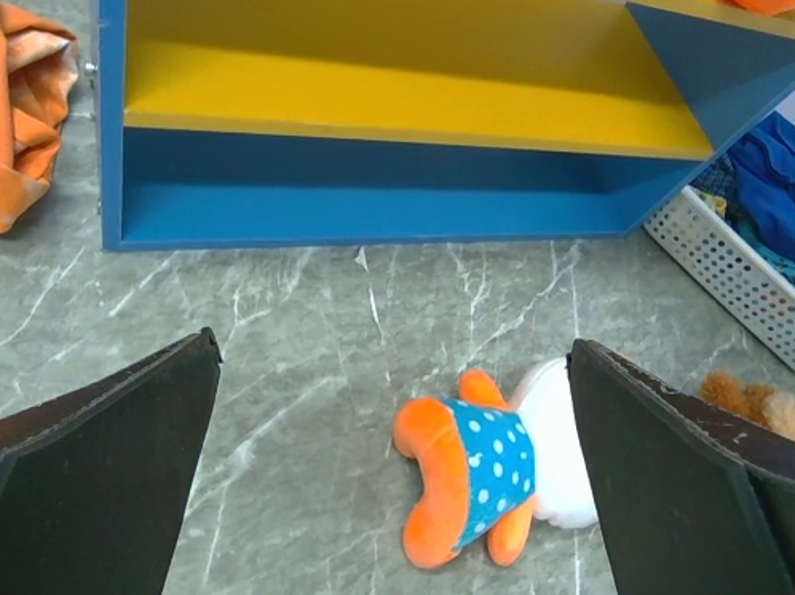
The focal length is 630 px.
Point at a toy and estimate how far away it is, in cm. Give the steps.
Location: (503, 464)
Endpoints: (478, 370), (504, 564)
Size in pixels = sqrt((504 - 478)^2 + (564 - 370)^2) = 196 px
True size: about 13.2 cm
Distance from the camera = focal length * true size / size in pixels = 630 * 13.2 / 196 = 42.4 cm
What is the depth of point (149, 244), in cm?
44.9
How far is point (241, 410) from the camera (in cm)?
42.2
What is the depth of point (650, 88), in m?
0.58
